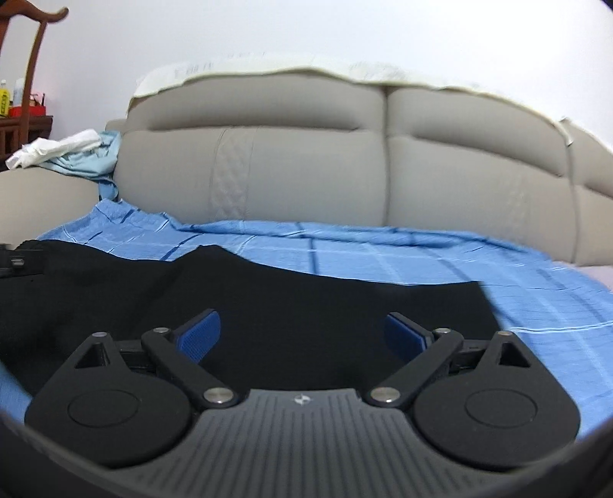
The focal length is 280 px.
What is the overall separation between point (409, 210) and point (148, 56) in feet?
3.191

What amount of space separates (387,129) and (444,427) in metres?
0.672

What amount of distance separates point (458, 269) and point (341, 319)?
267mm

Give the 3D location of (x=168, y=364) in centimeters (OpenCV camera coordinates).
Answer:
(-3.6, 3.4, 6.7)

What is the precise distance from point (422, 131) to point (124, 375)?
0.697 m

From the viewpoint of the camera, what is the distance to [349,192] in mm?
573

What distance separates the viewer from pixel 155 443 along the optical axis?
37 millimetres

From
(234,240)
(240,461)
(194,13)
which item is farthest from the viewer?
(194,13)

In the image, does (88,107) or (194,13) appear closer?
(194,13)

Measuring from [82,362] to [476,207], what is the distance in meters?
0.683

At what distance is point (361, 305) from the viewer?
24.7cm

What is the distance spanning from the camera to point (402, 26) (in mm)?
585

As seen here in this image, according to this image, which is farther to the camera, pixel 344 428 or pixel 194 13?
pixel 194 13

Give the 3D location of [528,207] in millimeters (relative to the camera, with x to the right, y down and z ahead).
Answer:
(573, -87, 540)

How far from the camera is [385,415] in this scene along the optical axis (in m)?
0.048

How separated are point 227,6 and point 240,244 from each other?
0.771 meters

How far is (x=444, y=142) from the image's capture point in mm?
595

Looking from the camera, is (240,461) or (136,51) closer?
(240,461)

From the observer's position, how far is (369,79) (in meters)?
0.596

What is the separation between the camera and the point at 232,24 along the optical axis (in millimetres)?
651

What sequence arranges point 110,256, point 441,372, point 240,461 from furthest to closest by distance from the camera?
point 110,256 → point 441,372 → point 240,461

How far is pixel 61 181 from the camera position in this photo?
45.5 cm

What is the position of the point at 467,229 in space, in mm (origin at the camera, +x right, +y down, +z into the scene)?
(370, -26, 551)
